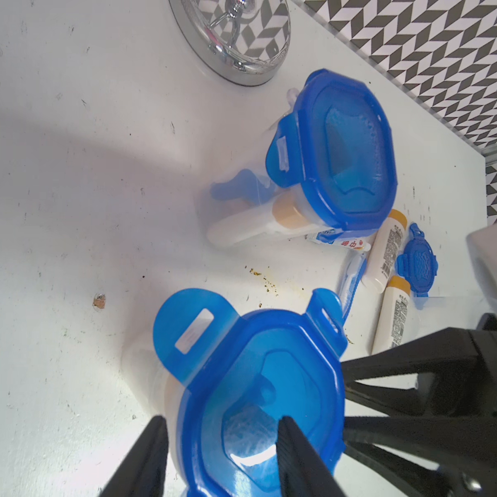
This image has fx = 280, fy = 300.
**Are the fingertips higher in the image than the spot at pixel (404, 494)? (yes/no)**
Yes

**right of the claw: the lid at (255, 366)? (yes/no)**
Yes

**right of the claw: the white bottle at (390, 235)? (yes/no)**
Yes

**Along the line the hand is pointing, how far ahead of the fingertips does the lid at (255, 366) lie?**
2.7 cm

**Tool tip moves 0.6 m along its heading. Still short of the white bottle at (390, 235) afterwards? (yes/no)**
No

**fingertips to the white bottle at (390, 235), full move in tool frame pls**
25.2 cm right, 5.1 cm down, 30.6 cm forward

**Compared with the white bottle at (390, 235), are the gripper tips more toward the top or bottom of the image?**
Bottom

